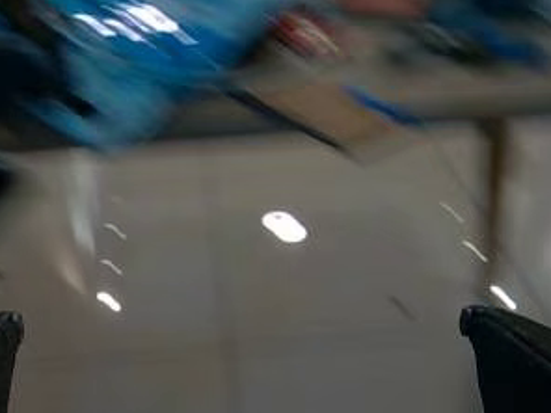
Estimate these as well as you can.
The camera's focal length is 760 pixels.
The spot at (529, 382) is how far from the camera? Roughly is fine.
0.09 m

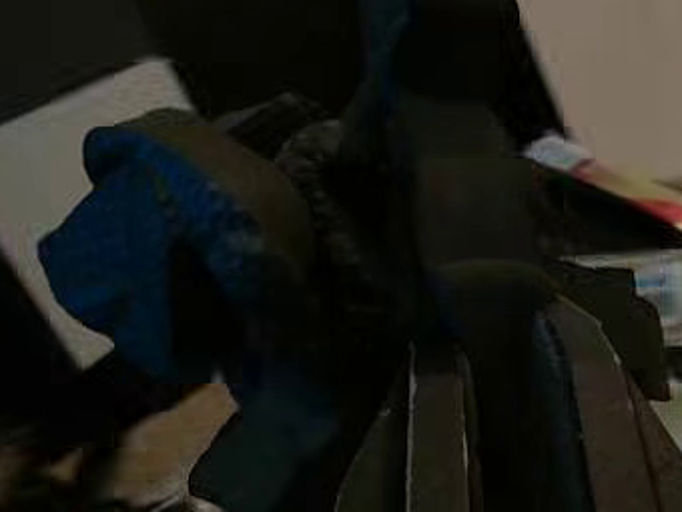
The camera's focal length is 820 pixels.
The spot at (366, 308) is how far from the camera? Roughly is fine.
0.12 m

